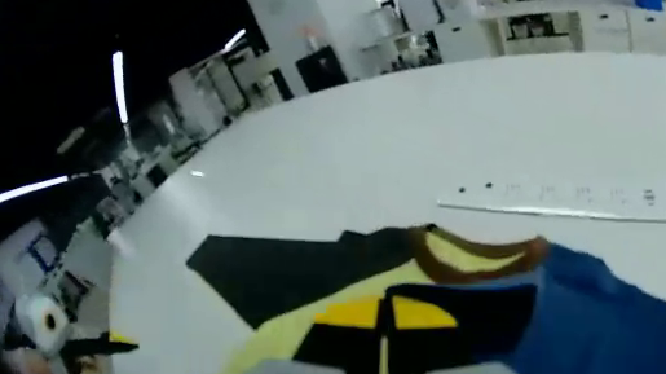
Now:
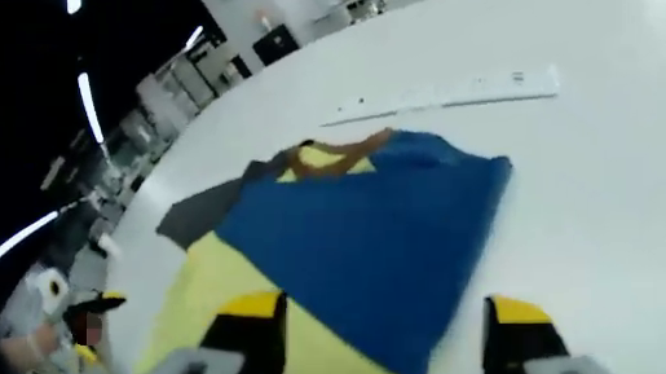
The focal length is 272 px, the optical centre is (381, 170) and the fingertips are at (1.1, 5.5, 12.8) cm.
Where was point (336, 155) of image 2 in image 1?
[483, 259]
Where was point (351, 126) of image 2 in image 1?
[480, 216]
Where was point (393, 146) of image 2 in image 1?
[557, 264]
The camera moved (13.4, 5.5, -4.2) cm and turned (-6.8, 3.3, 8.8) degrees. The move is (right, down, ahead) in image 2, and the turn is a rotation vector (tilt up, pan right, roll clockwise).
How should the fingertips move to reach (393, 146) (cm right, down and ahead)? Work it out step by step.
Same point in image 1: (557, 264)
Lens distortion: too large to triangulate
Estimated depth ≈ 24.0 cm
Right of the camera = (x − centre x) × depth ÷ focal length = (393 − 381) × 24.0 ÷ 272 = 1.1 cm
Down from the camera = (y − centre y) × depth ÷ focal length = (146 − 170) × 24.0 ÷ 272 = -2.1 cm
Offset = (right, down, depth) − fingertips = (1.1, -2.1, 24.0) − (1.1, 5.5, 12.8) = (0.0, -7.6, 11.2) cm
Would closing now pinch that exact spot? no
